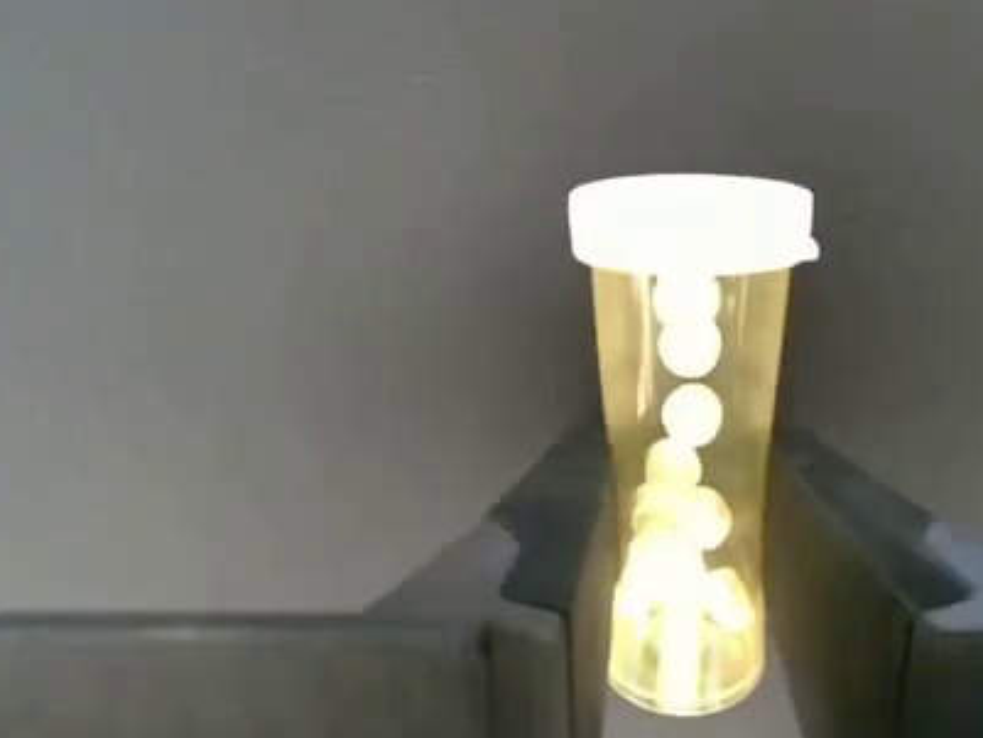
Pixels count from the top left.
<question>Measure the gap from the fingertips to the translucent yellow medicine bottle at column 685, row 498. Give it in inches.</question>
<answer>0.8 inches.</answer>
